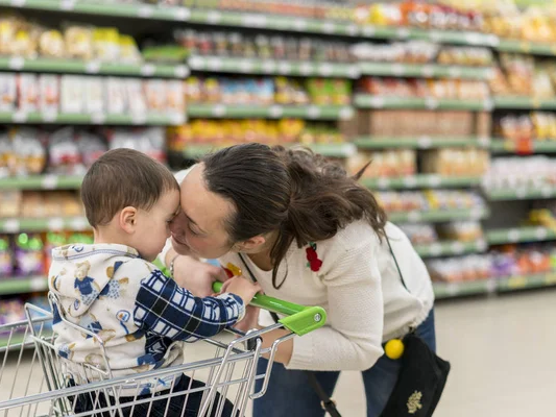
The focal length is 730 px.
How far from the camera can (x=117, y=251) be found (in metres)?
1.42

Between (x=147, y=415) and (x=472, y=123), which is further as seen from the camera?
(x=472, y=123)

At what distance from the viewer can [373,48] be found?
205 inches

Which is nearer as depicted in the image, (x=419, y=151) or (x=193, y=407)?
(x=193, y=407)

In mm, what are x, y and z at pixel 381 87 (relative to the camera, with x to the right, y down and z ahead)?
(741, -872, 5261)

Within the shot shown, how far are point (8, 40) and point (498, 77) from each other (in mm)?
3719

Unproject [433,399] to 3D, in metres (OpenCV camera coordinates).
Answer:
(0.40, 0.50, 1.90)

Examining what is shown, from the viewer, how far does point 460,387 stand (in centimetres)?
363

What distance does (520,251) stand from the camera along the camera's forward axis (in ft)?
20.4

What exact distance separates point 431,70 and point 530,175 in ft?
4.37

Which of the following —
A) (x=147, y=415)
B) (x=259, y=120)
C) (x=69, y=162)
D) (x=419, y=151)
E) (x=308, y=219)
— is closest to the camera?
(x=147, y=415)

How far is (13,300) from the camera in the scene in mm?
4214

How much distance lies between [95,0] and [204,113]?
2.99 feet

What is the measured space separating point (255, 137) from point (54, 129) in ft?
4.07

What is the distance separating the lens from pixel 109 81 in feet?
13.9

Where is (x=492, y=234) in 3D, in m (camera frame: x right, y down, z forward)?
(1.73, 0.21, 5.90)

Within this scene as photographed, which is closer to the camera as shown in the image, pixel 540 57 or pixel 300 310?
pixel 300 310

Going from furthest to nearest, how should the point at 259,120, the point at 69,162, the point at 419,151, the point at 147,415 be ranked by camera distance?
the point at 419,151
the point at 259,120
the point at 69,162
the point at 147,415

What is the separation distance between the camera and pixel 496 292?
599cm

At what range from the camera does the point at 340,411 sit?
3.31 metres

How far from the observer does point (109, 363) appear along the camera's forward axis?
4.47 feet

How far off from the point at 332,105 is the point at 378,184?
27.1 inches

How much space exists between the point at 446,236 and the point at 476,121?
93 cm
